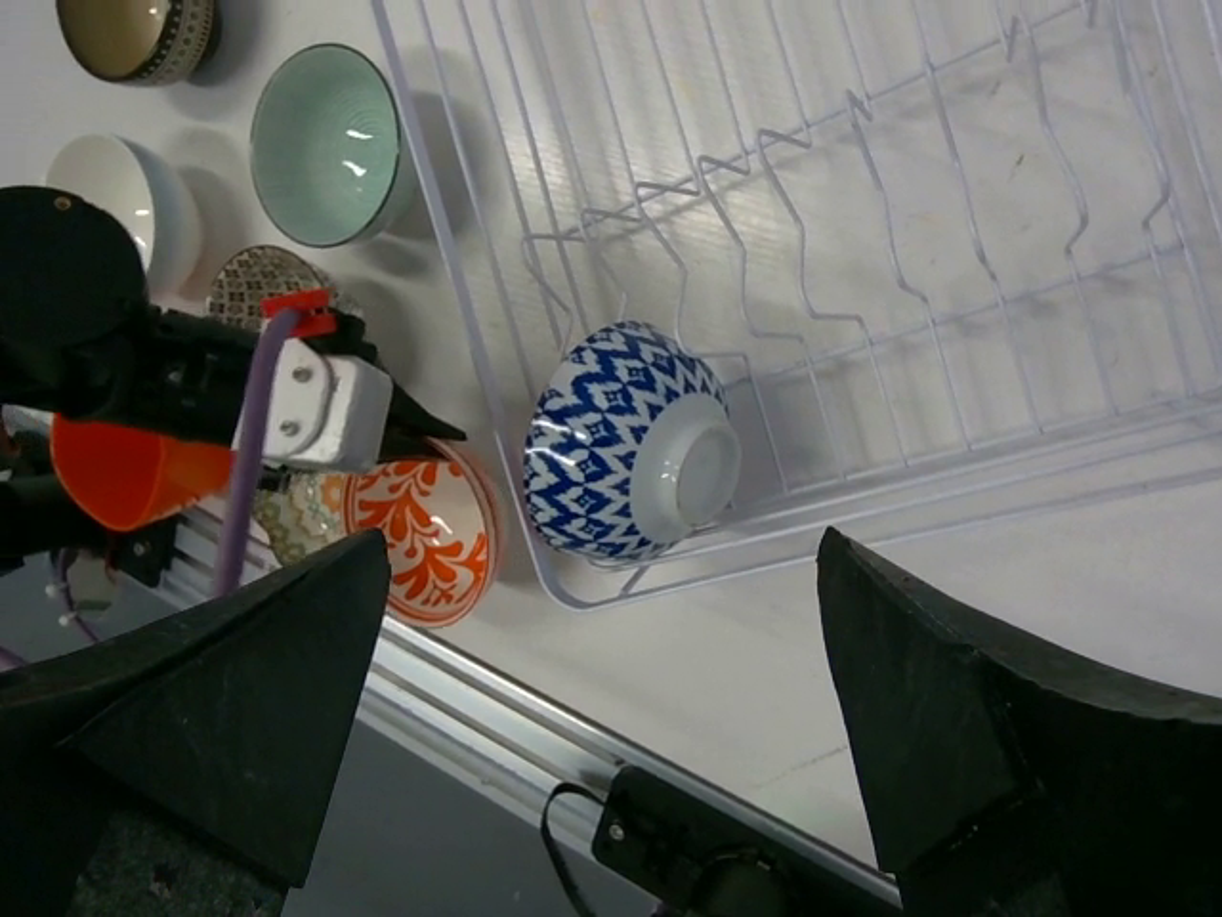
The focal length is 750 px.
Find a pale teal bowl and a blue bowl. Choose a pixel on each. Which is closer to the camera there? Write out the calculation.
Pale teal bowl: pixel (333, 172), depth: about 47.4 cm
Blue bowl: pixel (634, 453), depth: about 30.9 cm
Comparison: 30.9 < 47.4
Closer to the camera: blue bowl
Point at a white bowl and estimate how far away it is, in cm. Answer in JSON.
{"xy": [125, 180], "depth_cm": 50.9}
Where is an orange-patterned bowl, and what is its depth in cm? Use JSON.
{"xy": [434, 511], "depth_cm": 45.8}
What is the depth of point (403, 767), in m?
0.538
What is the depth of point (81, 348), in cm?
26.7
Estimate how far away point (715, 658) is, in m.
0.439
